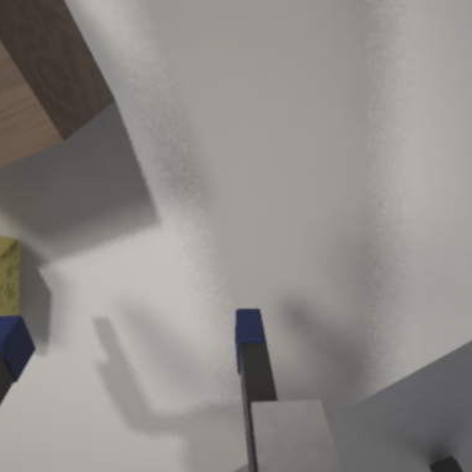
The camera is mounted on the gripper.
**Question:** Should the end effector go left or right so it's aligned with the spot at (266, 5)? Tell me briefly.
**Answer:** For the spot at (266, 5), it's right.

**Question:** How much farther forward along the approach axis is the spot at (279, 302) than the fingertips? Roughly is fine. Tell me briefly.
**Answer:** Around 2 inches to go.

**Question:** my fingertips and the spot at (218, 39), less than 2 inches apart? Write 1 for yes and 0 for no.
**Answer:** 0

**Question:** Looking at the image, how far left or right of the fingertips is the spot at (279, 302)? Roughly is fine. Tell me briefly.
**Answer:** From here, 3 inches right.

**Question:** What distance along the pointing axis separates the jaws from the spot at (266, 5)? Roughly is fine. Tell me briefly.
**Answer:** That'd be 2 inches.

